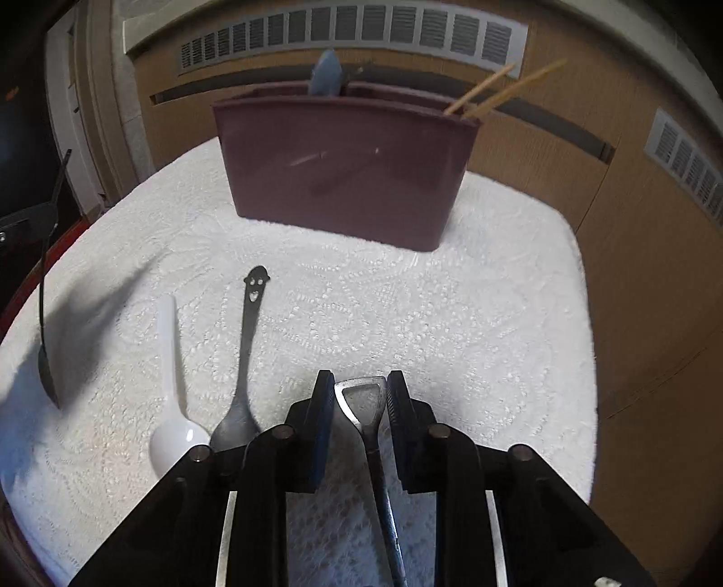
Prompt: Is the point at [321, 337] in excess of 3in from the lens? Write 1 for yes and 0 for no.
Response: 1

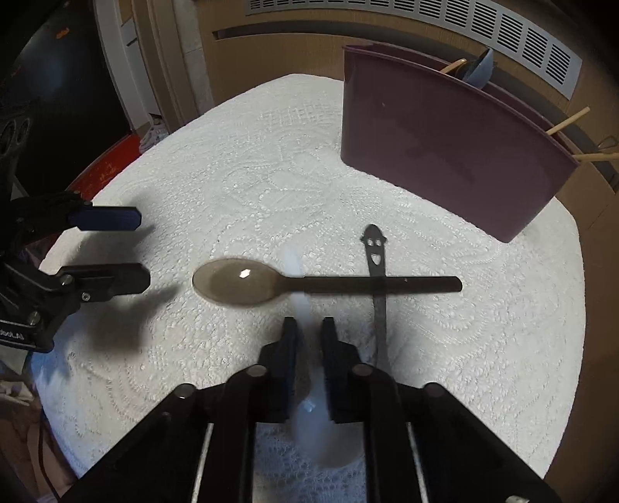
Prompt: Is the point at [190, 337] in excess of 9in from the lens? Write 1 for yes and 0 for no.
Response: 0

